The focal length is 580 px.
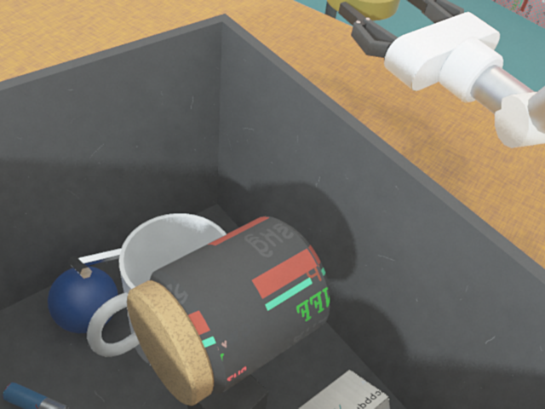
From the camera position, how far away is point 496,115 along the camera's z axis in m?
0.611

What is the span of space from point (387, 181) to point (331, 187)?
0.064 metres

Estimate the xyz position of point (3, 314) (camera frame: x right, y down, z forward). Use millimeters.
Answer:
(-236, 97, 515)

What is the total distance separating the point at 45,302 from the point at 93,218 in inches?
3.49

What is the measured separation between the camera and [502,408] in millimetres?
387

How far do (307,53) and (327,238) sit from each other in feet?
1.453

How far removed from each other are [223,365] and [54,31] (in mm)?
651

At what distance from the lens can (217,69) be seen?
1.629 feet

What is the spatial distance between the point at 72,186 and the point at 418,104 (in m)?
0.489

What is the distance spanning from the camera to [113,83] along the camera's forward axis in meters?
0.437

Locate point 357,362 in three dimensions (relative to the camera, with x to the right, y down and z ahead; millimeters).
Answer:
(75, 140, 513)

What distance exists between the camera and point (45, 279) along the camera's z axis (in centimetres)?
52.8

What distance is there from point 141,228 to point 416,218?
21.4 centimetres

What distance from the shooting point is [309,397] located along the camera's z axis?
487mm

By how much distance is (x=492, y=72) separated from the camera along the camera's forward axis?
1.995ft

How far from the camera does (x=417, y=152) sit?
716mm

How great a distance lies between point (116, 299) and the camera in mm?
429

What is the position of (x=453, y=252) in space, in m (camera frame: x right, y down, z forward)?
(0.114, 0.030, 0.362)
